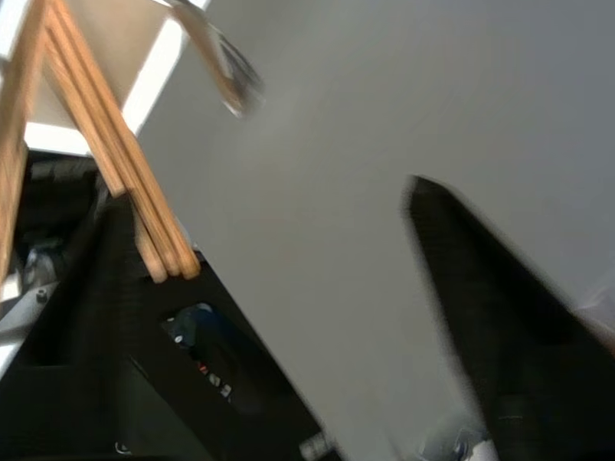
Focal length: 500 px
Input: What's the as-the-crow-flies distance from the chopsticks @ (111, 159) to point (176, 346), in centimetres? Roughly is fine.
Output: Measured in 3D, the distance from the chopsticks @ (111, 159) to point (176, 346) is 24 centimetres.
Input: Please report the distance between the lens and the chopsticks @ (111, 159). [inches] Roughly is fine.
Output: The camera sees the chopsticks @ (111, 159) at a depth of 9 inches.
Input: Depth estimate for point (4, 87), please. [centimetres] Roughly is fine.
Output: The distance between the lens and point (4, 87) is 18 centimetres.
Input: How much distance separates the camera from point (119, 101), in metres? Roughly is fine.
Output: From the viewpoint of this photo, point (119, 101) is 0.23 metres away.
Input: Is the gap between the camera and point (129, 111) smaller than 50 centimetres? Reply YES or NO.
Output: YES.
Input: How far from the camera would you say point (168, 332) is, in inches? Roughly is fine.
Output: From the viewpoint of this photo, point (168, 332) is 17 inches away.
